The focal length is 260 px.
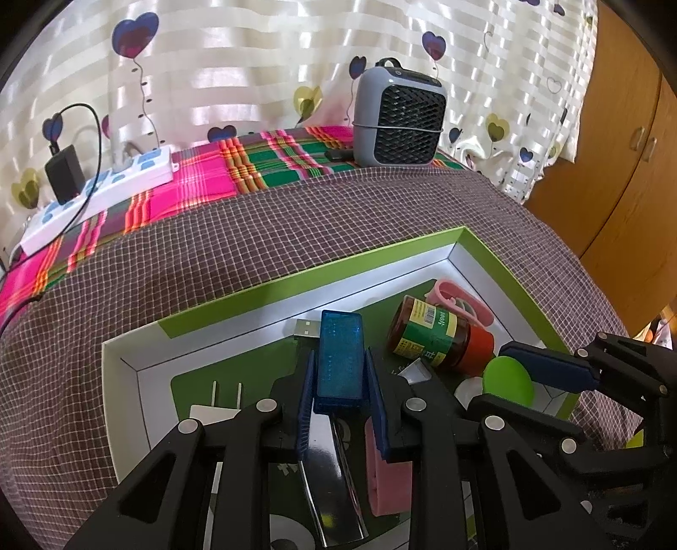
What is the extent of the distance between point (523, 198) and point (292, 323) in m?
0.942

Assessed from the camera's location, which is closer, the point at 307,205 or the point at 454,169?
the point at 307,205

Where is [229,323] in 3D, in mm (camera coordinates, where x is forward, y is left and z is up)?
(127, 57, -19)

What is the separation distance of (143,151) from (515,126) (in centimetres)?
78.3

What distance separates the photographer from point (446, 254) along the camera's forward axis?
0.189m

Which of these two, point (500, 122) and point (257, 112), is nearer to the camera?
point (257, 112)

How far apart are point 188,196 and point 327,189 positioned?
143 mm

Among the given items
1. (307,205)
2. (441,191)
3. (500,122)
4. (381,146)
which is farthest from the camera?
(500,122)

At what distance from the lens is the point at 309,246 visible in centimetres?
19.3

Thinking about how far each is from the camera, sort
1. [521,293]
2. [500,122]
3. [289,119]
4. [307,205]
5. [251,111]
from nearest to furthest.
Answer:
[521,293], [307,205], [251,111], [289,119], [500,122]

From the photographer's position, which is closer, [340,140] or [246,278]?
[246,278]

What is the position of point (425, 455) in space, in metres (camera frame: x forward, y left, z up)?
(0.055, -0.023, -0.044)

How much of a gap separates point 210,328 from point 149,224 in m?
0.142

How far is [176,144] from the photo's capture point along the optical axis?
293 mm

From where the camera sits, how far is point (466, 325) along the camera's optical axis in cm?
12.3

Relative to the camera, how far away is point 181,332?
113 millimetres

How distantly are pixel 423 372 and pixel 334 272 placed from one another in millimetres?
69

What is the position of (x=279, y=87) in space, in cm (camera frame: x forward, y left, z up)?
(30.0, 8.7, 30.1)

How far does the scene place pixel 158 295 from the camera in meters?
0.149

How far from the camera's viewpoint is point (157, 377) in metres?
0.114

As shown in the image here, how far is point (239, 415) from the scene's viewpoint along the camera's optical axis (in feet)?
0.233

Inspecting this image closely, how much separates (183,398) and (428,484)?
123 mm

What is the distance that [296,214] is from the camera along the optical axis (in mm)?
215
